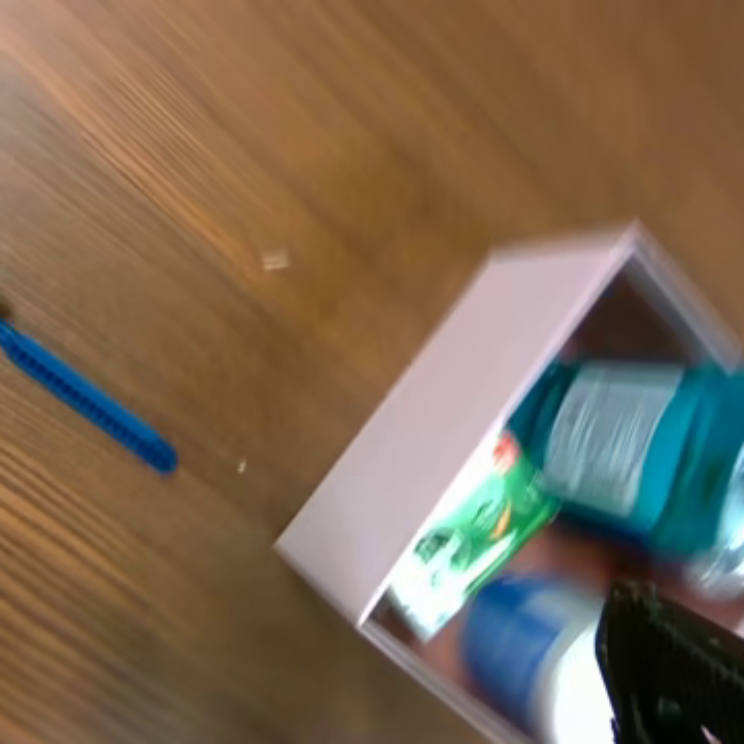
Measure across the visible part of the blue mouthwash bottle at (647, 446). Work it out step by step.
Physical span ~ 7.6 cm
Edges: (611, 532), (681, 367)
Span in the image = sqrt((681 - 611)**2 + (532 - 367)**2) = 179 px
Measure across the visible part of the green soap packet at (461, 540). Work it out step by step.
Physical span ~ 9.0 cm
Edges: (397, 605), (534, 468)
Span in the image = sqrt((534 - 397)**2 + (605 - 468)**2) = 194 px
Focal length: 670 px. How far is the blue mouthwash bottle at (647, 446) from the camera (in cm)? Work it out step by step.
Depth = focal length * physical span / span in the image = 670 * 7.6 / 179 = 28.4 cm
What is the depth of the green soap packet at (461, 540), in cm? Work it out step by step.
Depth = focal length * physical span / span in the image = 670 * 9.0 / 194 = 31.1 cm
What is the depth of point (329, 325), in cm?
33.1
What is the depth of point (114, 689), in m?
0.304
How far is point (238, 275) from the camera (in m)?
0.314
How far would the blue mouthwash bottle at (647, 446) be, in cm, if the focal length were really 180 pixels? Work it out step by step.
Depth = focal length * physical span / span in the image = 180 * 7.6 / 179 = 7.6 cm
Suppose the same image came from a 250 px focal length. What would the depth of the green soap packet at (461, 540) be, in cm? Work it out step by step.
Depth = focal length * physical span / span in the image = 250 * 9.0 / 194 = 11.6 cm
